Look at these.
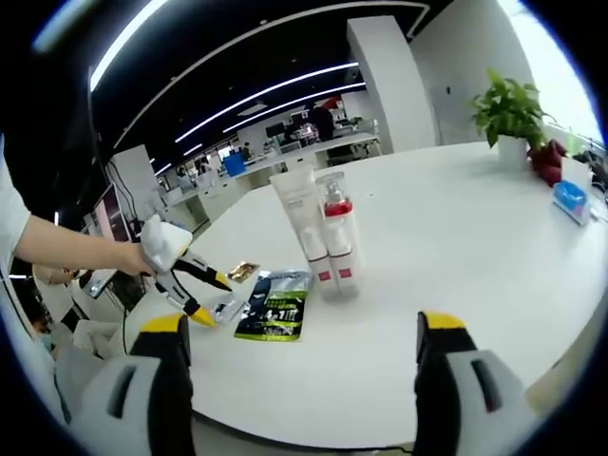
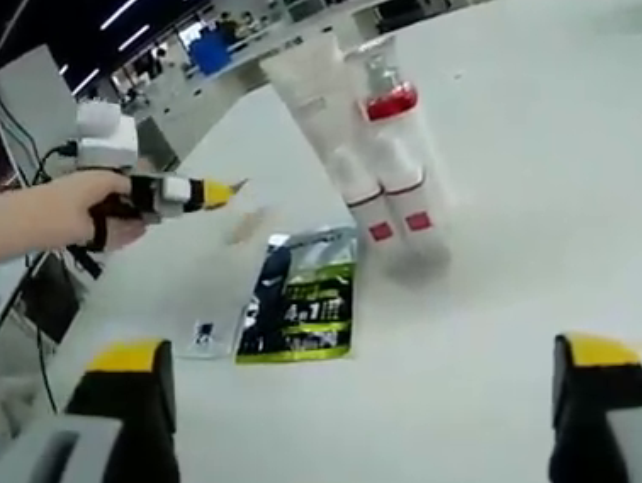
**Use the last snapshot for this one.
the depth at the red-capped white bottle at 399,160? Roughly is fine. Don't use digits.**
Nine inches.

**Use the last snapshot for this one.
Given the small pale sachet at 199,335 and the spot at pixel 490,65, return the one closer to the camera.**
The small pale sachet at 199,335.

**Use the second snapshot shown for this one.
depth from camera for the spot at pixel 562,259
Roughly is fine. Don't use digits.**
Eight inches.

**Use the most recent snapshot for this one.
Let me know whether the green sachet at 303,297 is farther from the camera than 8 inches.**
Yes.

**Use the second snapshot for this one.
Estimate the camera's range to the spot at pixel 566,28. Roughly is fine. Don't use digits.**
Eighteen inches.

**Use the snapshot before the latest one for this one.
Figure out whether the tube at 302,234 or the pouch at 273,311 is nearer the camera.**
The tube.

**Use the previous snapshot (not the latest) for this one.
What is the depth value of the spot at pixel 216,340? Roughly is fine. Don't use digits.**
Ten inches.

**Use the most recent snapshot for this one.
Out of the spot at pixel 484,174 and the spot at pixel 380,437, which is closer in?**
The spot at pixel 380,437.

